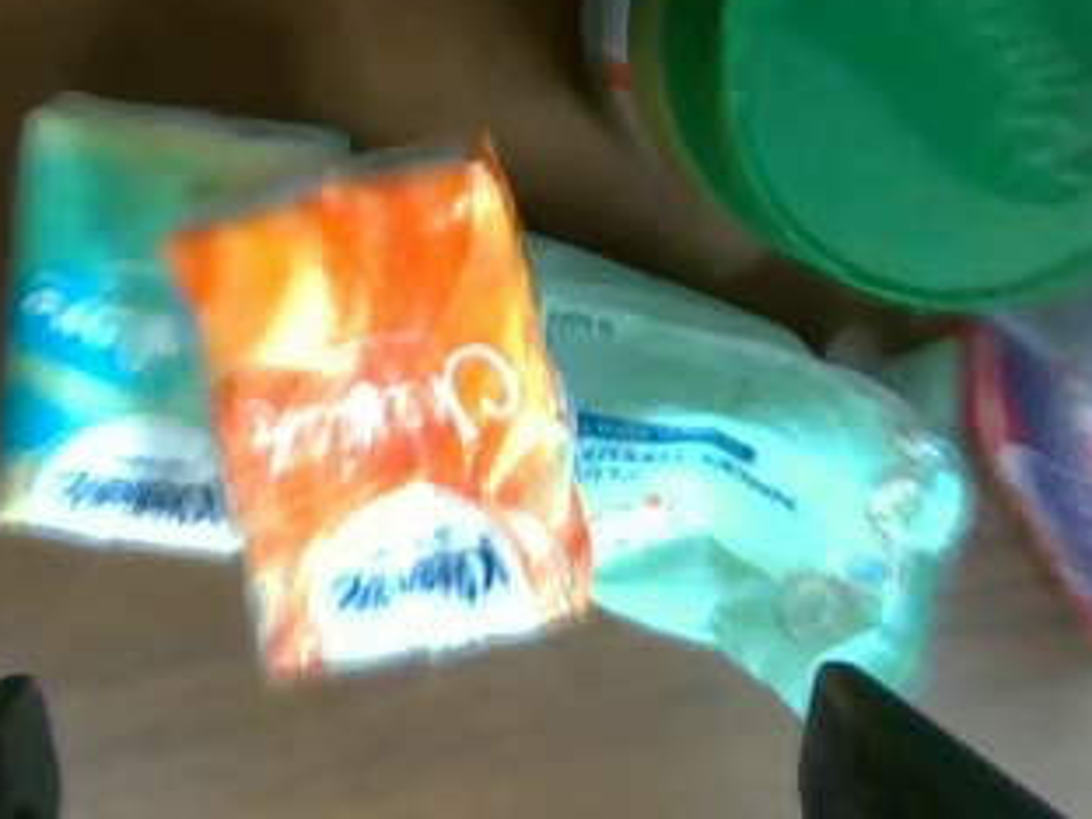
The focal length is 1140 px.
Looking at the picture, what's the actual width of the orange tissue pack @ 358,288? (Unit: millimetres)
About 52 millimetres across.
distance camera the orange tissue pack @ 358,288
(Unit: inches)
7 inches from the camera.
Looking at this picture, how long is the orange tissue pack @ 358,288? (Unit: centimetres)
Approximately 8 centimetres.
